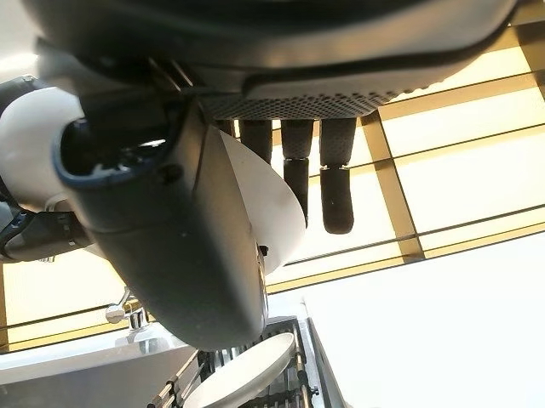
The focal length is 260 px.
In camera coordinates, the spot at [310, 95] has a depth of 2.6 in.
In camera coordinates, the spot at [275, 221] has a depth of 4.7 in.
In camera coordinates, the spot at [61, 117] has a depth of 4.8 in.
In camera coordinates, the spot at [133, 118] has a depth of 2.0 in.
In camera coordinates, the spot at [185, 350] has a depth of 23.4 in.
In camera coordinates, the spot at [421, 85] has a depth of 2.4 in.
